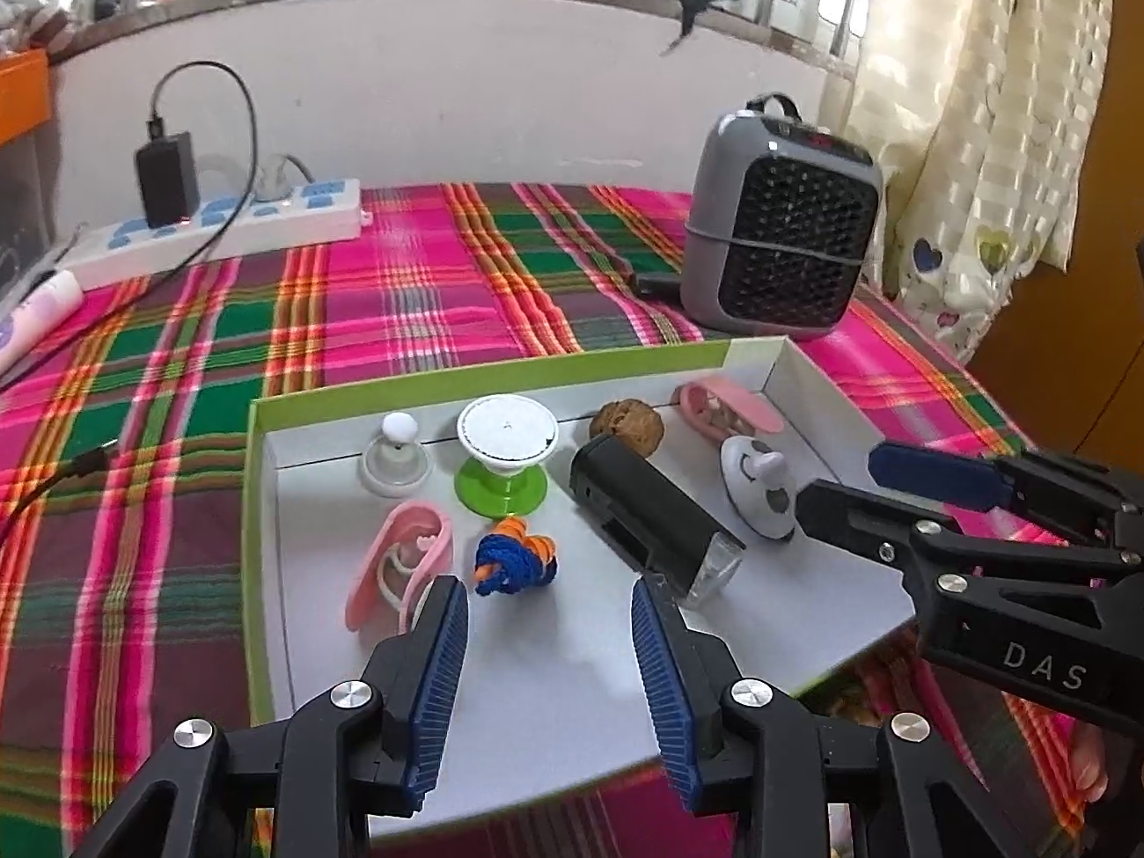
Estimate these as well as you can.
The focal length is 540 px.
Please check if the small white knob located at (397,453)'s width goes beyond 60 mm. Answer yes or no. no
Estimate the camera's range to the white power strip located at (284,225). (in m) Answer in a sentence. In camera coordinates, the white power strip located at (284,225) has a depth of 0.322 m.
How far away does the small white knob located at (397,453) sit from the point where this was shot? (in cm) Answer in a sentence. Measured from the camera, the small white knob located at (397,453) is 18.1 cm away.
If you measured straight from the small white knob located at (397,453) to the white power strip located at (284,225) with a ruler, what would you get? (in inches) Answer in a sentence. The white power strip located at (284,225) lies at a distance from the small white knob located at (397,453) of about 9.8 in.
